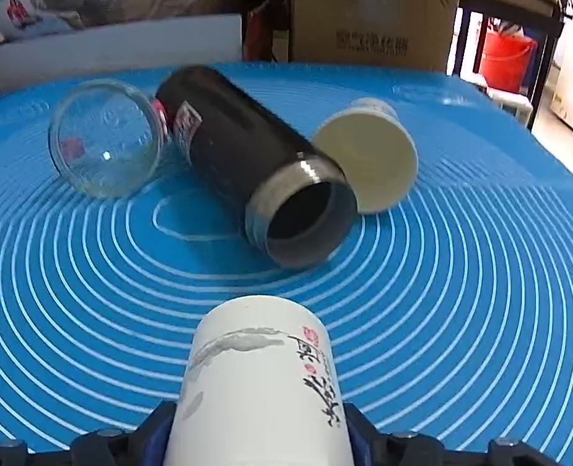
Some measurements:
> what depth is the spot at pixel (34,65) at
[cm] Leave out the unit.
54.2
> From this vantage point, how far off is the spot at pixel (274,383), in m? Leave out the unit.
0.108
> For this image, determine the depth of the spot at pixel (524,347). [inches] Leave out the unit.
8.7
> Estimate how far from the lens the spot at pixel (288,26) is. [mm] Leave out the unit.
661
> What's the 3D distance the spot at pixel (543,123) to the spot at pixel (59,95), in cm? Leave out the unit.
200.0
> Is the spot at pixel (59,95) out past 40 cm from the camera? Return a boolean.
true
